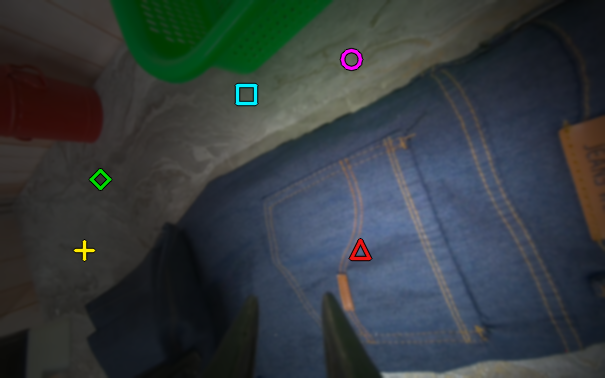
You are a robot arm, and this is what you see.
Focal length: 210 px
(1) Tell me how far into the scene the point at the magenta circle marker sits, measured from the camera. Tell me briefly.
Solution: About 19.4 centimeters from the camera.
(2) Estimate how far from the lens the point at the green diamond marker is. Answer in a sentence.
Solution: That's 38.2 centimeters.
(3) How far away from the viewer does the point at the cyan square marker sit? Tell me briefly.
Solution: Close to 24.3 centimeters.
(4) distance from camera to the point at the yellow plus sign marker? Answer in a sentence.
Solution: It's about 42.7 centimeters away.
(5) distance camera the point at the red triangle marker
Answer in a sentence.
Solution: The camera is 18.8 centimeters from the point at the red triangle marker.
